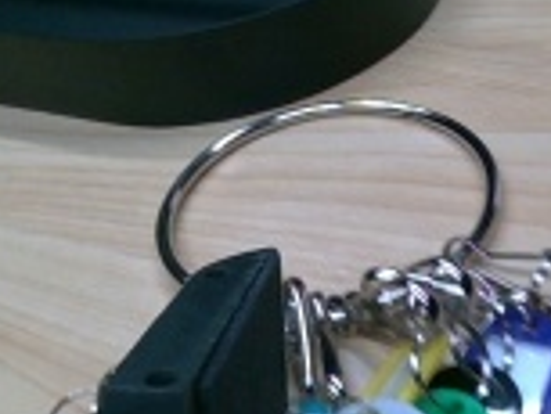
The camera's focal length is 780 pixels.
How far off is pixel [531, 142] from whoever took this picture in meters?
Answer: 0.201 m
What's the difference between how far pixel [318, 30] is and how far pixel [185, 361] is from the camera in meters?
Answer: 0.154 m
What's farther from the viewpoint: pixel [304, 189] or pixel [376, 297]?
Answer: pixel [304, 189]
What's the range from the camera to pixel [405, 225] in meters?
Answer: 0.191 m
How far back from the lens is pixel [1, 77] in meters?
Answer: 0.270 m
